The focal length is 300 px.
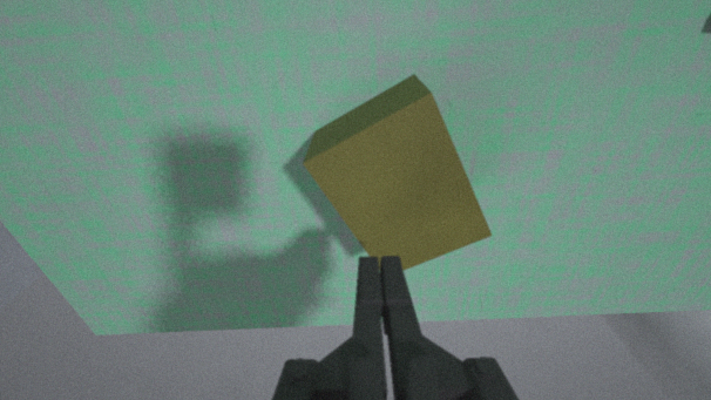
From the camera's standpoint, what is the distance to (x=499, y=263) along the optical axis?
0.628ft

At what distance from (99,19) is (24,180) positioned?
10.4cm

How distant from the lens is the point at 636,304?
210 mm

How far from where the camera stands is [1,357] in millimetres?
1817

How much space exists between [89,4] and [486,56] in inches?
6.41

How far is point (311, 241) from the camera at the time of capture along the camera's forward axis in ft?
0.601

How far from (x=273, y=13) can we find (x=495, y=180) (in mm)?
131

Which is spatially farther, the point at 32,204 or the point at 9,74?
the point at 32,204

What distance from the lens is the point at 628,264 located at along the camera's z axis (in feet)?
0.626

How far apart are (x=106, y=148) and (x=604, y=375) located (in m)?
2.640

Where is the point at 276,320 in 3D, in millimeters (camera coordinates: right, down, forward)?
(-58, 89, 222)

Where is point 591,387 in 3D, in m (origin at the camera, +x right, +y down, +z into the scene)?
(1.517, 1.207, 1.941)

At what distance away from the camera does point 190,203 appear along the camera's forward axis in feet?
0.559

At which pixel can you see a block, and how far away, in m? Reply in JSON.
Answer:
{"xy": [398, 177], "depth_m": 0.118}

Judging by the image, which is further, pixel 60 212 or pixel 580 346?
pixel 580 346

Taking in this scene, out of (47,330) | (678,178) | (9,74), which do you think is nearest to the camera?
(9,74)

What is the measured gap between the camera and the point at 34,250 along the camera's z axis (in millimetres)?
189

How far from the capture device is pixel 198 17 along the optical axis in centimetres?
12.4
